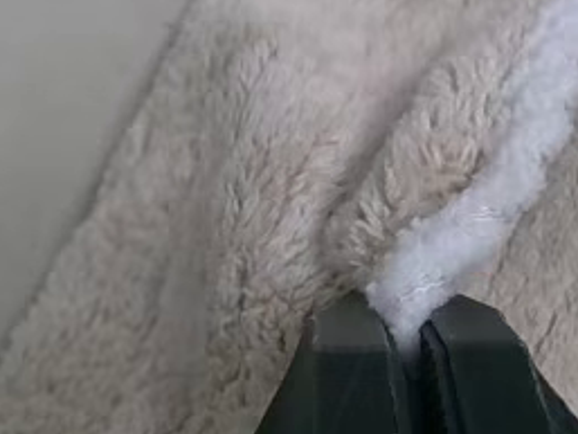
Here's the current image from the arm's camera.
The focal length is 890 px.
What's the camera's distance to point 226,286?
0.105 m.

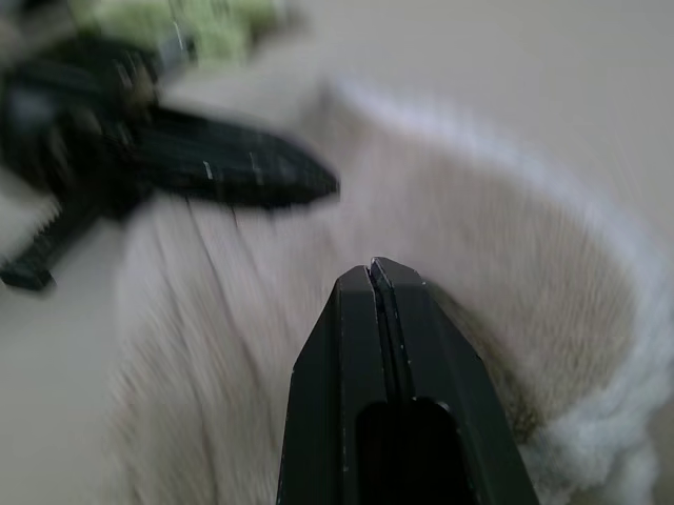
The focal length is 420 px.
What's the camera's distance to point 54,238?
0.127 m.

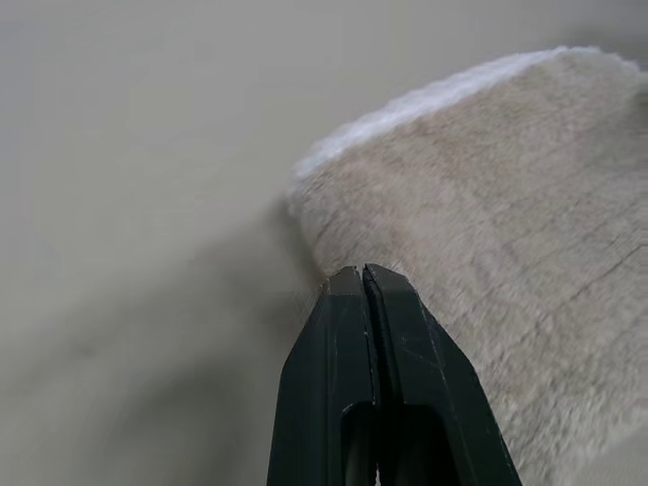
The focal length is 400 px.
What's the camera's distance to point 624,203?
0.123 m.

